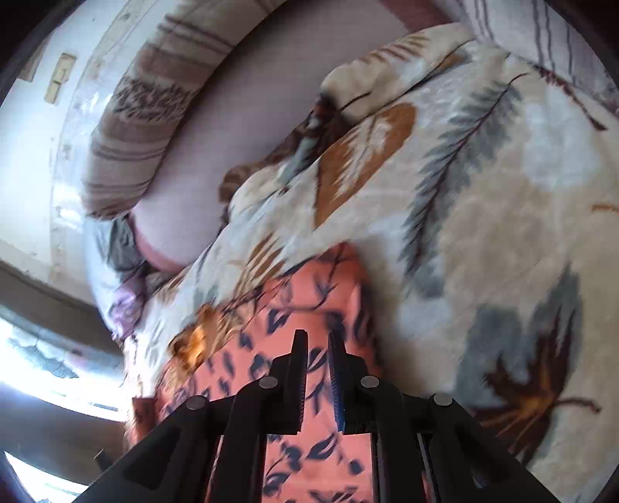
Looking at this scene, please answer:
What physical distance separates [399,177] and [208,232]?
36.1 centimetres

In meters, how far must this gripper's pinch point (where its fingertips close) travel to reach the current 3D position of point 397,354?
0.056

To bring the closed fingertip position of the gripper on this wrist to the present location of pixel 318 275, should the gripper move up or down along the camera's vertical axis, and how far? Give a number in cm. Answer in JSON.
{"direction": "up", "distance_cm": 3.4}

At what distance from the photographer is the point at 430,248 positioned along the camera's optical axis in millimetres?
146

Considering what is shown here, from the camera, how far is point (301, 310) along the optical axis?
0.175 meters

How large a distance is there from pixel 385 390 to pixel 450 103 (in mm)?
252

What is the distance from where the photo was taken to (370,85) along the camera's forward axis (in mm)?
200

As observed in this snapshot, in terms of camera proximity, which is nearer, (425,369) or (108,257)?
(425,369)

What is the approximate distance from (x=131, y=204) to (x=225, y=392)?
37.9 cm

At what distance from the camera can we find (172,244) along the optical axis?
0.435 metres

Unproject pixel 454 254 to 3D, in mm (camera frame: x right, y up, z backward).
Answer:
(90, 11, -133)

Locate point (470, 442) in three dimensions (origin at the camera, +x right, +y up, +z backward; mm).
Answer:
(45, -49, -44)

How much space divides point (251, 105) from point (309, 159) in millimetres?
124

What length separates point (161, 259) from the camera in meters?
0.471

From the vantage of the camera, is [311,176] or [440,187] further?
[311,176]

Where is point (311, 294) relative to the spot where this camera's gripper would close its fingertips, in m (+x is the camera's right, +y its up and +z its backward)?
(-0.003, 0.020, -0.042)

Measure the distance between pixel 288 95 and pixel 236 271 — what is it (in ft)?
0.813

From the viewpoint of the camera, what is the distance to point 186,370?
29.5cm

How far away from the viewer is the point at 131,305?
48.4 cm

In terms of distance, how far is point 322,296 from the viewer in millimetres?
165

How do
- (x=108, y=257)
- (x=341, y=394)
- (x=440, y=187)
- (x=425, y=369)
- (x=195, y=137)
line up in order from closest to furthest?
1. (x=341, y=394)
2. (x=425, y=369)
3. (x=440, y=187)
4. (x=195, y=137)
5. (x=108, y=257)

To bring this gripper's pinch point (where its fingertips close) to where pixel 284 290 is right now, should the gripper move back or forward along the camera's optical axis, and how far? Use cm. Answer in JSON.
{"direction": "forward", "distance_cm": 5.8}

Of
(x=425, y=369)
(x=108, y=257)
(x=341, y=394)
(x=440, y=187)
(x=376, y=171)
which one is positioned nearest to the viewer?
(x=341, y=394)

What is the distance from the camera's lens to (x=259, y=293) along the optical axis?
0.231m

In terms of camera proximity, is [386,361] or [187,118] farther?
[187,118]

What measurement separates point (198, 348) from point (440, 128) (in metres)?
0.383

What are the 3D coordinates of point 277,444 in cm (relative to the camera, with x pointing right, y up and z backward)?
(-3.0, -14.2, -15.7)
